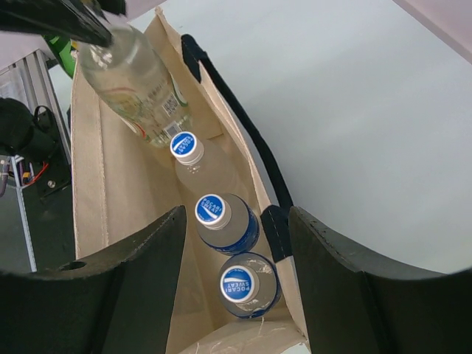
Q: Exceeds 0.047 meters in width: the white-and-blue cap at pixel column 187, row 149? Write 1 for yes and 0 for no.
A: 0
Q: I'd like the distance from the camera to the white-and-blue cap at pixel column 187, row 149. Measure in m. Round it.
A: 0.29
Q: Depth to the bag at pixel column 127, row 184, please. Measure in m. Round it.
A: 0.31
